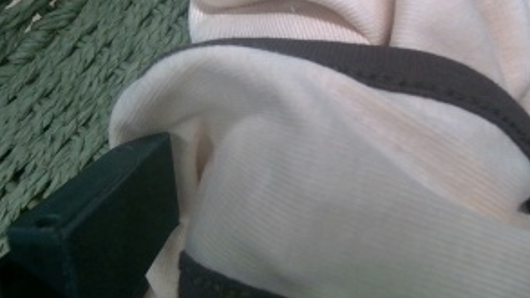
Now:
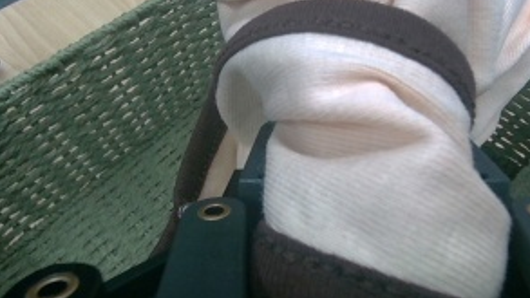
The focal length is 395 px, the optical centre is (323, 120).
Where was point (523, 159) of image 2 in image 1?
out of view
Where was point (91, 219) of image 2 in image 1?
out of view
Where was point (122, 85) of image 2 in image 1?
out of view
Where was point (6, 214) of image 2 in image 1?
out of view
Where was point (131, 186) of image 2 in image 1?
out of view
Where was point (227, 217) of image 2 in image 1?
on the gripper
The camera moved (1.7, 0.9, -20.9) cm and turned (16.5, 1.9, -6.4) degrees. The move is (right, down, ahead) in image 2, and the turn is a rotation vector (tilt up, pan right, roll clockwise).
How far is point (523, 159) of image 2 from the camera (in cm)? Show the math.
Same point in image 1: out of view, so can't triangulate
Depth ≈ 31.9 cm
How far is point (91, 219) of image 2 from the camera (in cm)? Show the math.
Same point in image 1: out of view, so can't triangulate
Depth ≈ 28.6 cm
